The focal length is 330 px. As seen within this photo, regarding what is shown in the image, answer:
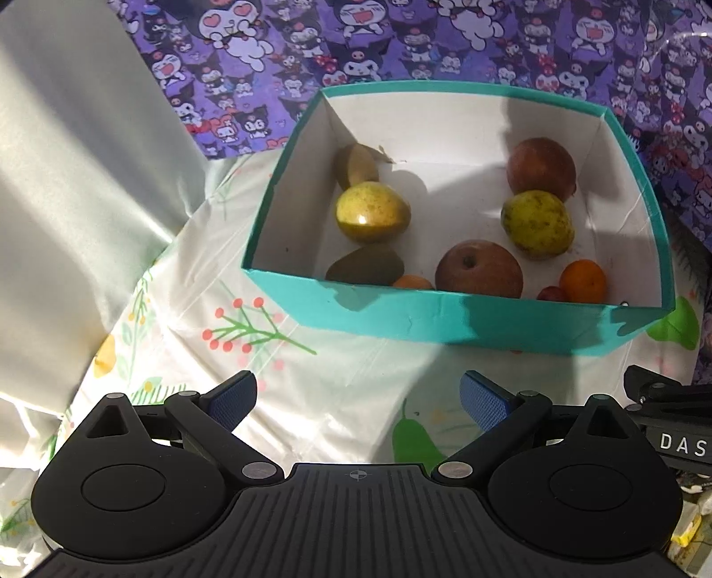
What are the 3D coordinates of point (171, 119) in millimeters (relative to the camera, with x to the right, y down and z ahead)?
(-214, -202, 305)

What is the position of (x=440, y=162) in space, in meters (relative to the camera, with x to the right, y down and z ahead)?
(0.095, -0.146, 0.344)

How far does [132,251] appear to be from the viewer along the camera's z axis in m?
0.34

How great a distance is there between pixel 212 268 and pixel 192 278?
0.03m

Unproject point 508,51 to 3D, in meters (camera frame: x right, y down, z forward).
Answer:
(0.137, -0.217, 0.216)

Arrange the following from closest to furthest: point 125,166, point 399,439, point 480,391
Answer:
point 480,391
point 399,439
point 125,166

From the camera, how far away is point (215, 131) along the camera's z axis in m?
0.34

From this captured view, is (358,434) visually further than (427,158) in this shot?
No

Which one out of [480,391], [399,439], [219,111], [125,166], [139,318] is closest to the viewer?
[480,391]

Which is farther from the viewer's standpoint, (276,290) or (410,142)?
(410,142)

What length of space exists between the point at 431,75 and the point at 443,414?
11.88 inches

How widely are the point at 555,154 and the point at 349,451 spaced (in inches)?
12.53

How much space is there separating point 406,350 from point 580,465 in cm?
22.3

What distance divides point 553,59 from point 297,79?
247 mm

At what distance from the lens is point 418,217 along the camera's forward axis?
325 millimetres

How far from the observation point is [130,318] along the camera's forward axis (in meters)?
0.35

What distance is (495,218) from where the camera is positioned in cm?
30.6

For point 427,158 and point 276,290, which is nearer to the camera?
point 276,290

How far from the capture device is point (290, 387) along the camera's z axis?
0.923 feet

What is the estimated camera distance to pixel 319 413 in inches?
10.54

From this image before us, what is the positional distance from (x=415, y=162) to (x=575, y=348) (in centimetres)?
25.6

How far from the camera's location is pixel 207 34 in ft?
0.71

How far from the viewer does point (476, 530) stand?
4.3 centimetres
